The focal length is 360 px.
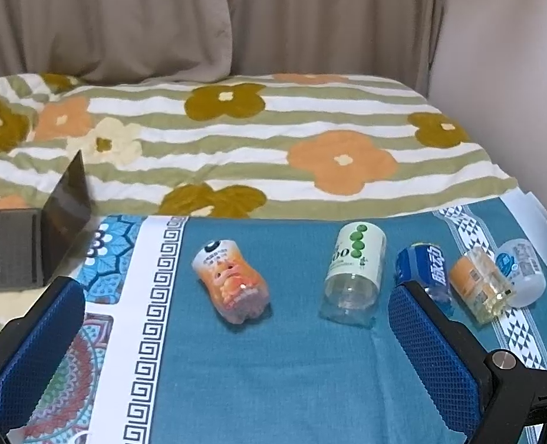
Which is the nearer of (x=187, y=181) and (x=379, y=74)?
(x=187, y=181)

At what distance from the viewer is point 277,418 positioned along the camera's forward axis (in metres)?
0.314

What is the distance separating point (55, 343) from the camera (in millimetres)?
85

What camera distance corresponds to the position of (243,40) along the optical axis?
1326 millimetres

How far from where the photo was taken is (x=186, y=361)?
352mm

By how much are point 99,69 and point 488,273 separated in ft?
5.159

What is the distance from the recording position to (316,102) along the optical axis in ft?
3.734

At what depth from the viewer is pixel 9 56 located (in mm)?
1102

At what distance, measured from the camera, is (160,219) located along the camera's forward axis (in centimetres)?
50.7

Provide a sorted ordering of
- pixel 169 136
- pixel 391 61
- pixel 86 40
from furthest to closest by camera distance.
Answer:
pixel 391 61, pixel 86 40, pixel 169 136

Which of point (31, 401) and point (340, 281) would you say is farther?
point (340, 281)

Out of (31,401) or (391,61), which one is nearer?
(31,401)

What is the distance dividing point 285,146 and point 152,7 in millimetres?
765

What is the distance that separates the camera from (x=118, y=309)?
39.0 centimetres

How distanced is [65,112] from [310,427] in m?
1.217

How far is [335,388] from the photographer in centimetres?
33.8

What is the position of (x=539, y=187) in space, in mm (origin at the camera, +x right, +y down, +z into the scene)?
(819, -74, 894)

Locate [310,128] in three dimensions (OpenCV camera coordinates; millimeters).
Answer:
(112, -270, 1032)

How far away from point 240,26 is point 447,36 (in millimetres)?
852

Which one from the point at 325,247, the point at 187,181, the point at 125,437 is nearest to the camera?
the point at 125,437

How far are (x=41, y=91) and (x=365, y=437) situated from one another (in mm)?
1510

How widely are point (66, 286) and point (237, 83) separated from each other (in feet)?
4.005

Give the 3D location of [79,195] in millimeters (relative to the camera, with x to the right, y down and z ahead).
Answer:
(-440, -51, 745)
